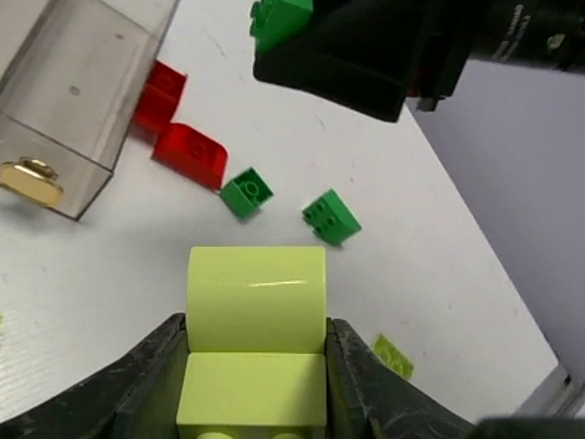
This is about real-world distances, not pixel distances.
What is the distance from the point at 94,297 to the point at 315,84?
205 mm

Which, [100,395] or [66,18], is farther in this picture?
[66,18]

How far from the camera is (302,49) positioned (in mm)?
290

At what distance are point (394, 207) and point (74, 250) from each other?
1.212 ft

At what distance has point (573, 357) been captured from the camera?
748mm

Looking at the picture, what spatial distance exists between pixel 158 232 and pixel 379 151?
332 mm

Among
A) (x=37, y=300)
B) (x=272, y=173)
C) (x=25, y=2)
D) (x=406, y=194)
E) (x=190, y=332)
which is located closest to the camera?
(x=190, y=332)

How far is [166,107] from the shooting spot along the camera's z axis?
0.46 meters

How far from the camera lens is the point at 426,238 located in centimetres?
65.8

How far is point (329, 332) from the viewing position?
0.425 feet

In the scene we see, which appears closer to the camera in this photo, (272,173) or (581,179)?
(272,173)

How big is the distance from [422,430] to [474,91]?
2.485 ft

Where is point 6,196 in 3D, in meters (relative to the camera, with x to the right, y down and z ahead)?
(-0.190, -0.016, 0.379)

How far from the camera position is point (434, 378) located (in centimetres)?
55.2

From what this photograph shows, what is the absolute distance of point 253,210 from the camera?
1.596ft

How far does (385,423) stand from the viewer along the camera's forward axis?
0.08 metres

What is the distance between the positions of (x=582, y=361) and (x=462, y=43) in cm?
61.6

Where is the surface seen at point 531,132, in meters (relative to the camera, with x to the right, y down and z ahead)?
(0.299, -0.108, 0.736)

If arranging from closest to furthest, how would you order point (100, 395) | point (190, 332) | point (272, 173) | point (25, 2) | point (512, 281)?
point (100, 395) → point (190, 332) → point (25, 2) → point (272, 173) → point (512, 281)

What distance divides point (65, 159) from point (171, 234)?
116 millimetres

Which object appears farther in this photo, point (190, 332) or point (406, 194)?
point (406, 194)

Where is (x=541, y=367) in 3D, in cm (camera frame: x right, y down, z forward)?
(29.8, 17.7, 68.0)

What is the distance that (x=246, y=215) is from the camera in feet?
1.61
